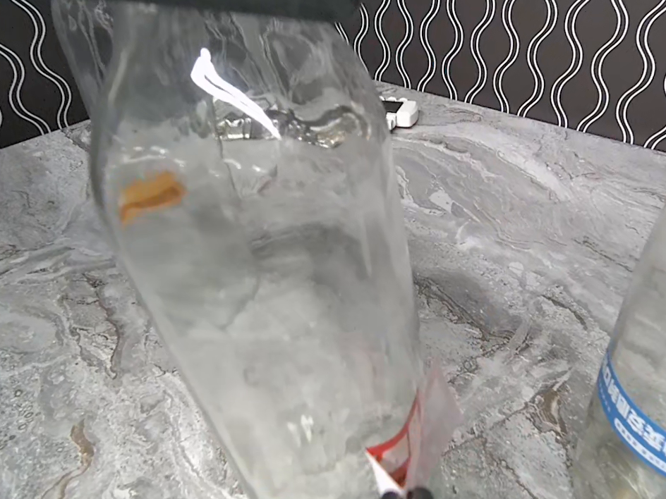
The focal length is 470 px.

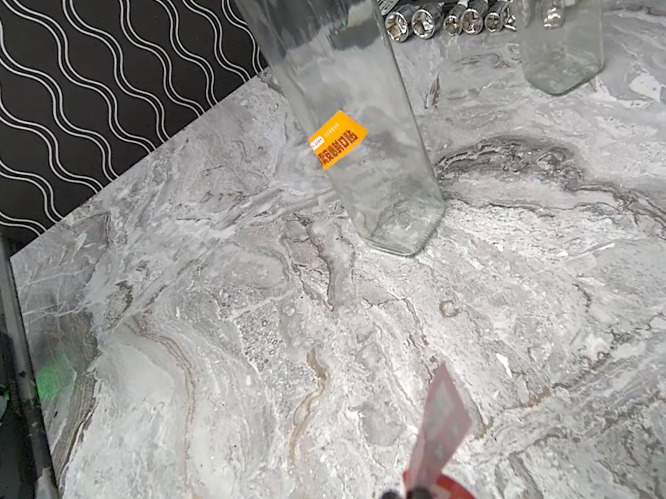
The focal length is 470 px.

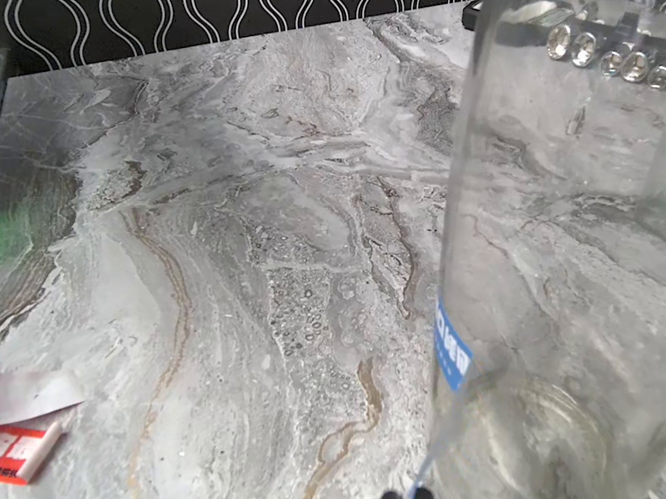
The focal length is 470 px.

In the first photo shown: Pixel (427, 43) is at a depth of 67.3 cm.
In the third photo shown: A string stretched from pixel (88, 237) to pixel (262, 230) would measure 9.9 cm.
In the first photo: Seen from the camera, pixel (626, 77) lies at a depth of 50.9 cm.
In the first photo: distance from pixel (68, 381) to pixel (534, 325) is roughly 29.9 cm
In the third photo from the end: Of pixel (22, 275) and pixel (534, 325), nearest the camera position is pixel (534, 325).
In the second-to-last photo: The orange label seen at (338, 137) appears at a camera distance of 27.1 cm.
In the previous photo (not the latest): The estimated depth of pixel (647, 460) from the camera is 19.2 cm.
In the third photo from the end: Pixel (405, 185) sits 46.9 cm from the camera.
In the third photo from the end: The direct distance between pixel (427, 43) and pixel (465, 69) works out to 7.0 cm.
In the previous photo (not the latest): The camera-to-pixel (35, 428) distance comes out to 38.6 cm.
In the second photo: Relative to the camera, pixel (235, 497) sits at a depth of 27.7 cm.
